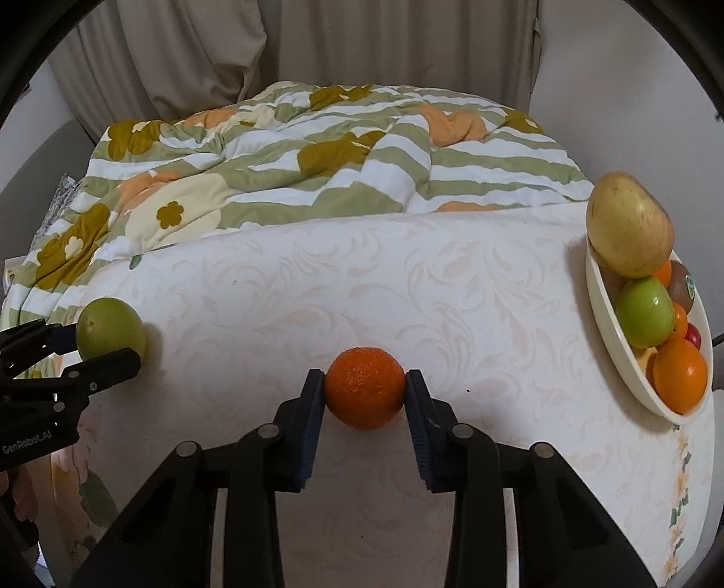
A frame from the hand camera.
Of the spot at pixel (177,255) and the spot at pixel (433,189), the camera is closer to the spot at pixel (177,255).
The spot at pixel (207,382) has a depth from the camera of 14.3 cm.
The camera is separated from the spot at pixel (265,408) by 13.6 cm.
Looking at the spot at pixel (375,256) and the spot at pixel (131,226), what sits nearer the lens is the spot at pixel (375,256).
The camera's distance to the spot at pixel (167,382) comes out to 14.2 cm.
